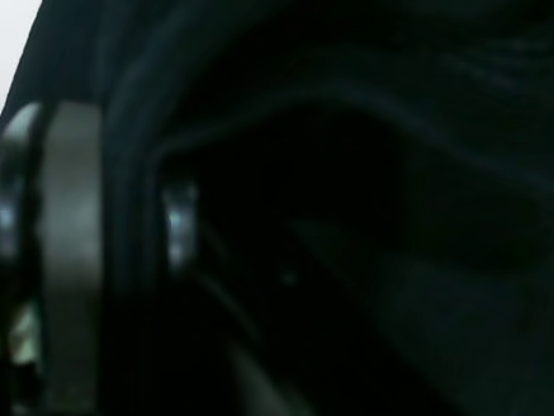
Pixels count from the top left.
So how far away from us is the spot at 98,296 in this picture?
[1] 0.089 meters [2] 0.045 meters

[1] 0.089 meters

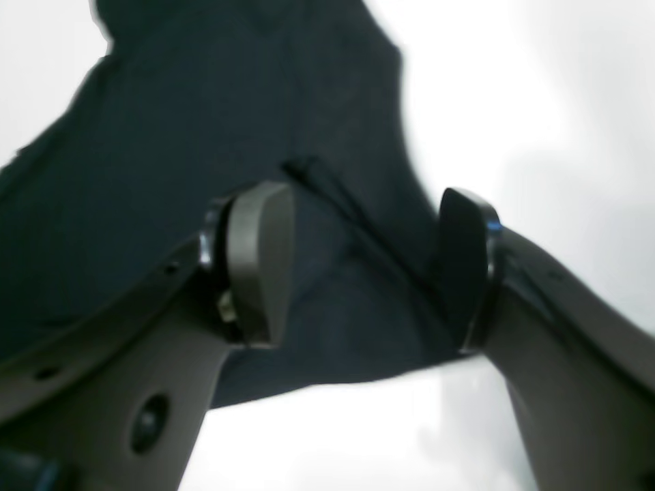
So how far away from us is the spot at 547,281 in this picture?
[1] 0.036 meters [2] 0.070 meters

[2] 0.070 meters

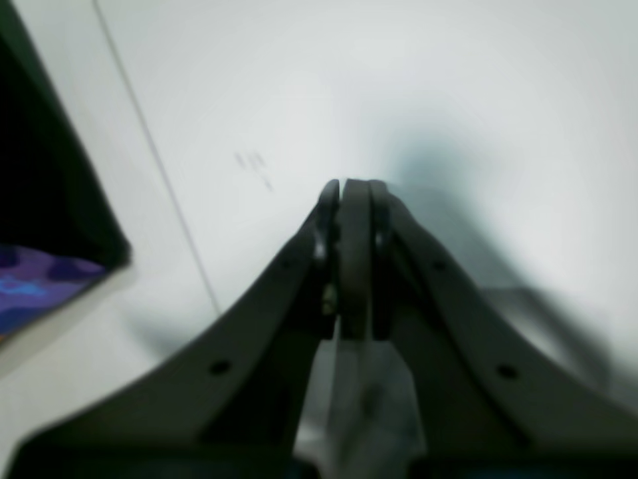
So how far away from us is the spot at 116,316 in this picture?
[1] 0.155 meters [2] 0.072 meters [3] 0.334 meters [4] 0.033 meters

[1] 0.155 meters

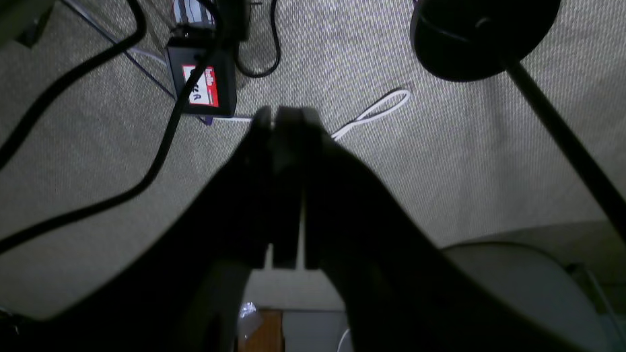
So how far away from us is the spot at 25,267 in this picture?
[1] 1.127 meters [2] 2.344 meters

[1] 1.127 meters

